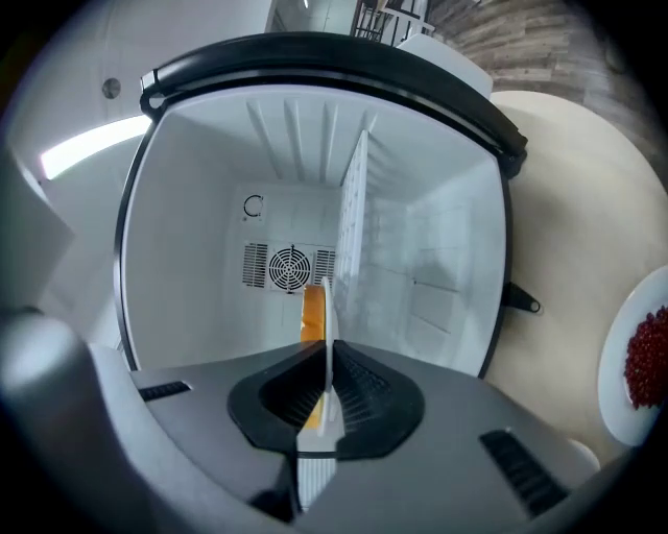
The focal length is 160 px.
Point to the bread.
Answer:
(312, 312)

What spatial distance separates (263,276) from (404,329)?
31.6 centimetres

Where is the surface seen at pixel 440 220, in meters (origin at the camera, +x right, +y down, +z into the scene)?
(0.186, -0.078, 0.237)

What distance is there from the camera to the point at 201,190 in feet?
0.609

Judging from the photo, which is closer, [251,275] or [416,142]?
[416,142]

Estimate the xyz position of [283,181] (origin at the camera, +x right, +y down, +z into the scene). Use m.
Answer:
(-0.099, -0.166, 0.283)

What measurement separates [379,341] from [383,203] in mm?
308

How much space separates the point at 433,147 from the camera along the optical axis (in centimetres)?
14.6

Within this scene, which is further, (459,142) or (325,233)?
(325,233)

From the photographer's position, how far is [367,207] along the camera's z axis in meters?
0.320

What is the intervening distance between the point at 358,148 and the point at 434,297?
0.834 feet

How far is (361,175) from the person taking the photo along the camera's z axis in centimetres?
14.6

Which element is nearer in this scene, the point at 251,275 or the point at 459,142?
the point at 459,142

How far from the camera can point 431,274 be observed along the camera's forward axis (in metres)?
0.255

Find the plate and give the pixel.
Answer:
(330, 302)

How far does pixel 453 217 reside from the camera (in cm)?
20.9

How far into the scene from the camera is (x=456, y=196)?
19.9 centimetres

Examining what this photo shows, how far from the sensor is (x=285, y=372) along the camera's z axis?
61mm

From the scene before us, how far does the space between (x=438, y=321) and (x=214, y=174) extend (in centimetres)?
44.0
